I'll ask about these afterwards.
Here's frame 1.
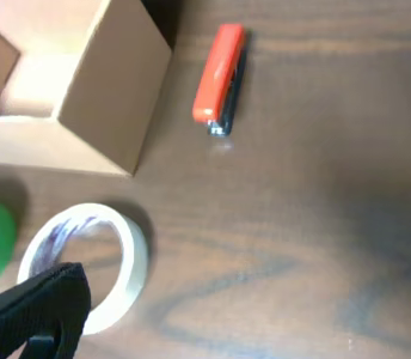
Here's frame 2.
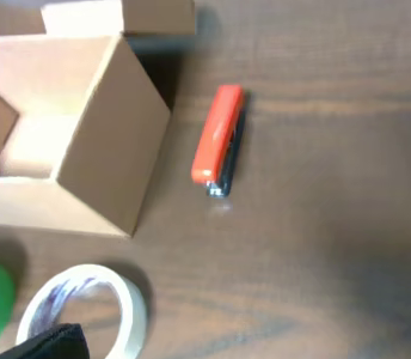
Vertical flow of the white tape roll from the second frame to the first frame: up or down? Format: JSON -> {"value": "up"}
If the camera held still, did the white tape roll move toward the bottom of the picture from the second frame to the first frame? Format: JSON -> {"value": "no"}
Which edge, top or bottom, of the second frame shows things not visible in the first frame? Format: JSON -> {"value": "top"}
